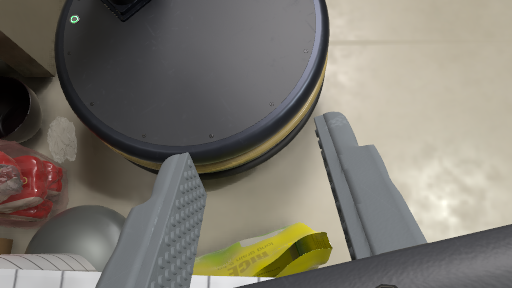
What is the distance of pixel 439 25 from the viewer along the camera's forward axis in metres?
1.124

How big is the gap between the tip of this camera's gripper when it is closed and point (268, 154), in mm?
796

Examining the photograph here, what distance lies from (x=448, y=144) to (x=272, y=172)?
1.405ft

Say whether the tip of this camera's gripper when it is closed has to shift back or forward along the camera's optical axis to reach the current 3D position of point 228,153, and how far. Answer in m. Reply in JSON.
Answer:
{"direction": "forward", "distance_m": 0.656}

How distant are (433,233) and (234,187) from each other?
0.470 metres

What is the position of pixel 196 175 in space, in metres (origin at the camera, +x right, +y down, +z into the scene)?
(-0.021, 0.011, 0.154)

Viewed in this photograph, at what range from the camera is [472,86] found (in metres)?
1.068

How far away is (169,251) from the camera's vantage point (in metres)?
0.114

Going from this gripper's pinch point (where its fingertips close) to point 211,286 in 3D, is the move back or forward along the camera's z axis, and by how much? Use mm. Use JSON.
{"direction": "forward", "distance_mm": 128}

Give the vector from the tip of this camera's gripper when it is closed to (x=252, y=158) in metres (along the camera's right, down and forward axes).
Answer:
(-0.008, 0.027, 0.787)

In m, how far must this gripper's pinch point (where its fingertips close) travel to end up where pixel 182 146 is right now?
0.668

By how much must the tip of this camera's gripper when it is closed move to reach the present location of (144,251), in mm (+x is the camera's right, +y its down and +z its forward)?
(-29, 22, -49)

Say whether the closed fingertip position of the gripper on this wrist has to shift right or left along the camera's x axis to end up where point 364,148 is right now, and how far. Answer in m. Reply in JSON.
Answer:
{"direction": "right", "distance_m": 0.029}

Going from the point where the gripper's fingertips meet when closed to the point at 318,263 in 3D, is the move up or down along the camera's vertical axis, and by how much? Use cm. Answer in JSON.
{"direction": "down", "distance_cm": 21.3}

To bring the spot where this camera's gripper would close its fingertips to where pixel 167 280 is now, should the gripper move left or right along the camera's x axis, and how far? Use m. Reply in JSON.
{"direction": "left", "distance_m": 0.023}

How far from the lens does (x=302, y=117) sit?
89.9 cm

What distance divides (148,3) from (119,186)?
445mm

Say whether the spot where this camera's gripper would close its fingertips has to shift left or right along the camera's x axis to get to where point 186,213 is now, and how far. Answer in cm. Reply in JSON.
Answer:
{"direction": "left", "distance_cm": 2.2}

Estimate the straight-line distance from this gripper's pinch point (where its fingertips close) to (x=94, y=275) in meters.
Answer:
0.194

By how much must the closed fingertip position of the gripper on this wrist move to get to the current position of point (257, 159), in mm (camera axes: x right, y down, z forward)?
(3, 29, 795)
